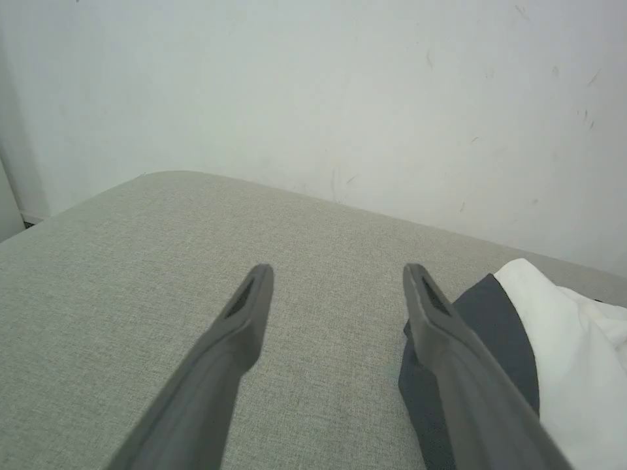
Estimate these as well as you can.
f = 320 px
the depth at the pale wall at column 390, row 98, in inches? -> The depth is 20.2 inches.
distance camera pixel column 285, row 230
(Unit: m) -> Depth: 0.393 meters.
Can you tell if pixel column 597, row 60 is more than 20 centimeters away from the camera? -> yes
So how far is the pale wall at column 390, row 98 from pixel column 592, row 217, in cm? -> 43.4 centimeters
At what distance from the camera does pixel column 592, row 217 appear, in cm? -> I'd say 53.6 centimeters.
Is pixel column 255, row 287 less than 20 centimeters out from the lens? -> yes
